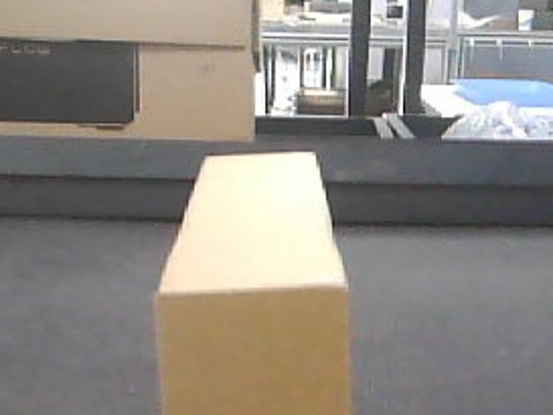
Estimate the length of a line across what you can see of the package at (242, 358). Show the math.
True size ≈ 5.2 cm
Opposite edges: (158, 361), (348, 355)
Apparent size = √((348 − 158)² + (361 − 355)²) = 190 px
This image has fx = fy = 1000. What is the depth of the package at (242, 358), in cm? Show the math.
Depth = focal length × true size ÷ apparent size = 1000 × 5.2 ÷ 190 = 27.4 cm
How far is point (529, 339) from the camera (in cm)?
67.8
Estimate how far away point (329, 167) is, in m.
0.96
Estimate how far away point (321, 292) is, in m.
0.26
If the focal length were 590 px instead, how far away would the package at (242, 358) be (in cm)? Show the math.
Depth = focal length × true size ÷ apparent size = 590 × 5.2 ÷ 190 = 16.1 cm
